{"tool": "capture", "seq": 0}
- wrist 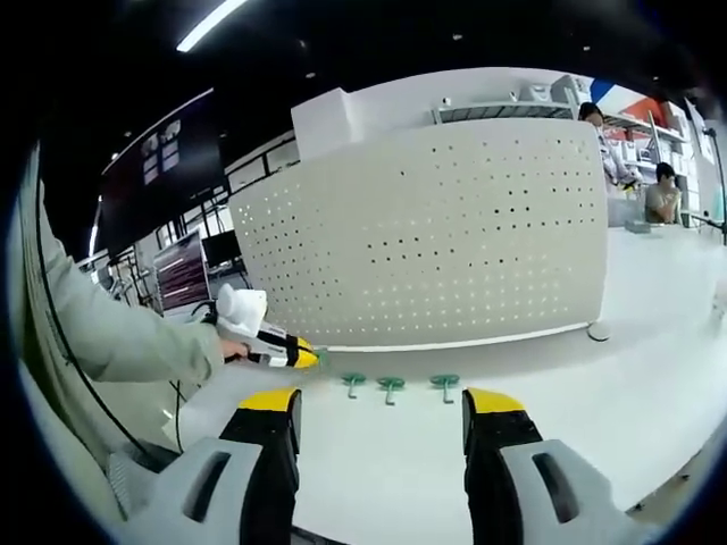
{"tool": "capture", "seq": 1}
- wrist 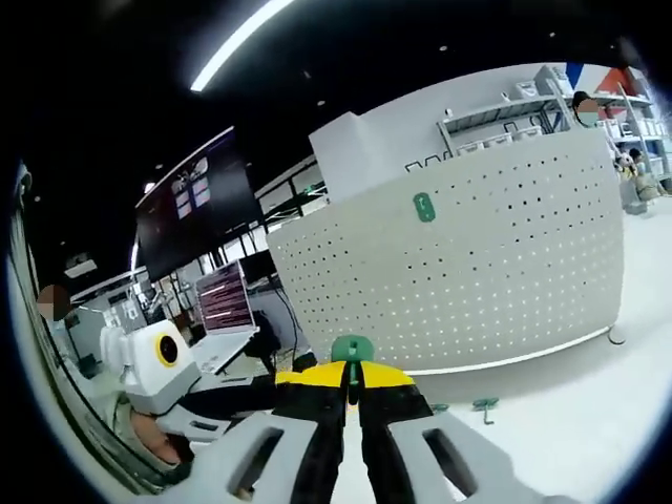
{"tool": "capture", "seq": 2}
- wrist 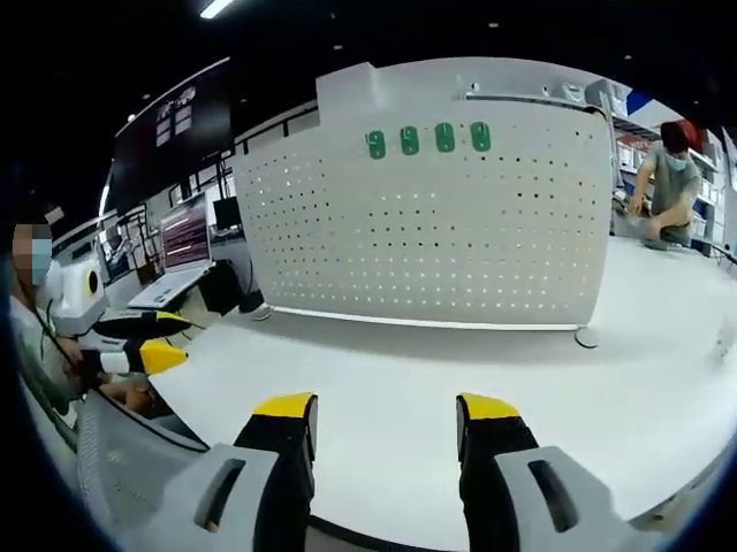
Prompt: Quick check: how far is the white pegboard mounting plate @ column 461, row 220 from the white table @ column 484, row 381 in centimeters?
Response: As the crow flies, the white pegboard mounting plate @ column 461, row 220 to the white table @ column 484, row 381 is 23.2 centimetres.

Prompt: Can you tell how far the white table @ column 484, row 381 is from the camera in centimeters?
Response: The white table @ column 484, row 381 lies at roughly 29.2 centimetres from the camera.

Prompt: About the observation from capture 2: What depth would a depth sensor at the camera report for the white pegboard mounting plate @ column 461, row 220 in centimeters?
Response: The white pegboard mounting plate @ column 461, row 220 appears at a camera distance of 33.7 centimetres.

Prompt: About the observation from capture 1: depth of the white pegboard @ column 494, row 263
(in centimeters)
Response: The z-distance from the camera to the white pegboard @ column 494, row 263 is 28.3 centimetres.

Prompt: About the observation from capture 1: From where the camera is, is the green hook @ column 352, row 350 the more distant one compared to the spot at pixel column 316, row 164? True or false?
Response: False

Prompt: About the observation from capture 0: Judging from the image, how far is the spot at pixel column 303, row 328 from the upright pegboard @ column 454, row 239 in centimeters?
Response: The segment joining the spot at pixel column 303, row 328 and the upright pegboard @ column 454, row 239 has a length of 35.1 centimetres.

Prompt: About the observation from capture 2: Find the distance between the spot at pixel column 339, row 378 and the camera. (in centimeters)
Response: Seen from the camera, the spot at pixel column 339, row 378 lies at a depth of 33.6 centimetres.

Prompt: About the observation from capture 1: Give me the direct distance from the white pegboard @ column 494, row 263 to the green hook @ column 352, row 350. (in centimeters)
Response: As the crow flies, the white pegboard @ column 494, row 263 to the green hook @ column 352, row 350 is 27.5 centimetres.

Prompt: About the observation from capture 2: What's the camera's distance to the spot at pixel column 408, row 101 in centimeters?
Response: Relative to the camera, the spot at pixel column 408, row 101 sits at a depth of 219.7 centimetres.

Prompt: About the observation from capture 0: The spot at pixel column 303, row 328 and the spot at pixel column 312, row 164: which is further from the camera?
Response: Of the spot at pixel column 303, row 328 and the spot at pixel column 312, row 164, the camera is farther from the spot at pixel column 303, row 328.

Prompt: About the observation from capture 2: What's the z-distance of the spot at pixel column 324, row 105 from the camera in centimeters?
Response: The distance between the lens and the spot at pixel column 324, row 105 is 231.2 centimetres.

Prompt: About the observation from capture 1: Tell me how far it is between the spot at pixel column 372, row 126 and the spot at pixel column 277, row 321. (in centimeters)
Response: The actual distance between the spot at pixel column 372, row 126 and the spot at pixel column 277, row 321 is close to 276.6 centimetres.

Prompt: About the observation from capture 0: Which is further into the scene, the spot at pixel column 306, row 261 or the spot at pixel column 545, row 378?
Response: Given the spot at pixel column 306, row 261 and the spot at pixel column 545, row 378, the farther one from the lens is the spot at pixel column 306, row 261.

